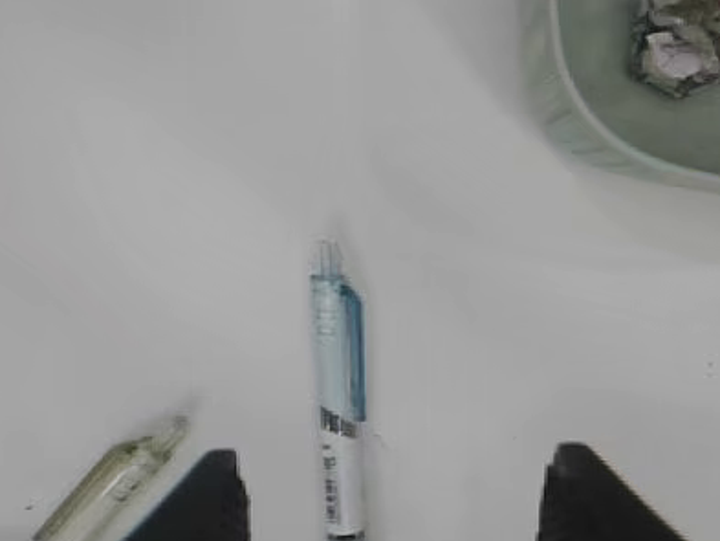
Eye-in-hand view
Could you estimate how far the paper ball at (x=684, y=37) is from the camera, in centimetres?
26.7
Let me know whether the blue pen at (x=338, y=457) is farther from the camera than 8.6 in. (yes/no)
Yes.
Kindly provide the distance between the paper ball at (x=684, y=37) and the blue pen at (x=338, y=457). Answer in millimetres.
167
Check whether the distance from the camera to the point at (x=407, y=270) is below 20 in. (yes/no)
Yes.
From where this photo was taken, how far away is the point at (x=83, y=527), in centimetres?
29.1
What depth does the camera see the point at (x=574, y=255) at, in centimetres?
29.5
